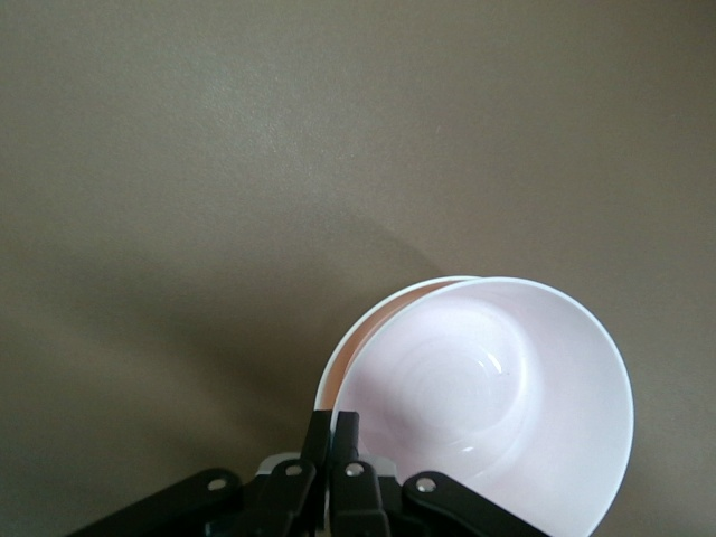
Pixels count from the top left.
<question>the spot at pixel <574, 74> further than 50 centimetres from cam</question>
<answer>no</answer>
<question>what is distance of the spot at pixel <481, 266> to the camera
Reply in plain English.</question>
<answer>The camera depth at the spot at pixel <481, 266> is 22 centimetres.</answer>
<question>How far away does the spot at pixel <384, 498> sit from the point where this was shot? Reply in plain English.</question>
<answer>The spot at pixel <384, 498> has a depth from the camera of 11 centimetres.</answer>
